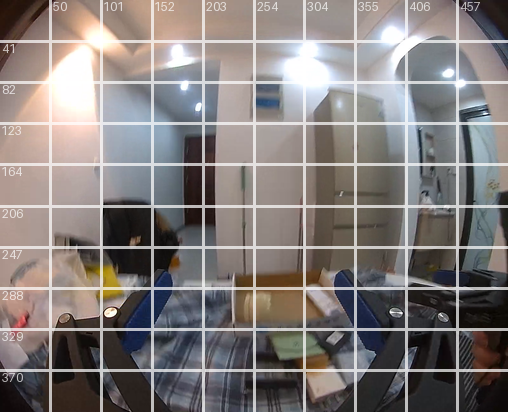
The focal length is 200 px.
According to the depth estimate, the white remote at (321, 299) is 39.7cm from the camera.
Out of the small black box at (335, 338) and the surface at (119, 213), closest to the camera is the small black box at (335, 338).
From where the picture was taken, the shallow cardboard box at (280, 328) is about 30.3cm away.
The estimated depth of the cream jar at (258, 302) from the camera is 31.9cm.
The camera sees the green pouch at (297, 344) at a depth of 26.0cm.
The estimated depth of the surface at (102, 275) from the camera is 40.2cm.
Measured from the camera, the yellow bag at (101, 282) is 36.8cm away.
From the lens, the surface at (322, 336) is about 30.2cm away.
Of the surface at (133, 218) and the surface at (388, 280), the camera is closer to the surface at (388, 280).
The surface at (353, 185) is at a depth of 129.6cm.
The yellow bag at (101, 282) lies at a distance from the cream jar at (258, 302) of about 40.6cm.
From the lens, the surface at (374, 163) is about 126.4cm away.
